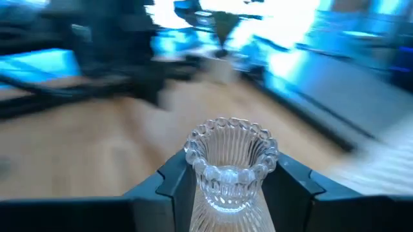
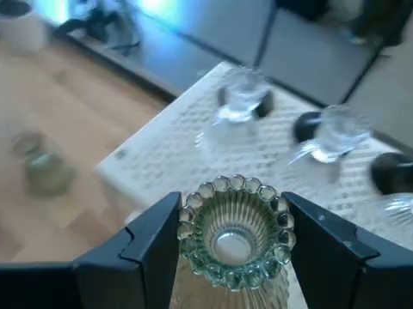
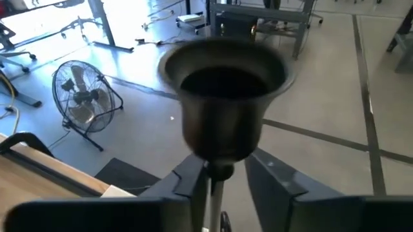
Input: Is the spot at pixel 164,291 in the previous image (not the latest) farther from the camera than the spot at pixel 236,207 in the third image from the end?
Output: No.
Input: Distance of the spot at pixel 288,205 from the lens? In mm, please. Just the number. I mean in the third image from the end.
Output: 73
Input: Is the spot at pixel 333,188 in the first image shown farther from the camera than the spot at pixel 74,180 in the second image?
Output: No.
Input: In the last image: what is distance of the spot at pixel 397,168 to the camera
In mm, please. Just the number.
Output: 1498
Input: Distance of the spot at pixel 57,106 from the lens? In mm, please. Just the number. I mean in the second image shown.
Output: 515
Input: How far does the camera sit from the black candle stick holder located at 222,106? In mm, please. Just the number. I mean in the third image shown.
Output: 63
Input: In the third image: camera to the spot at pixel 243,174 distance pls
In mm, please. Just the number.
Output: 1438
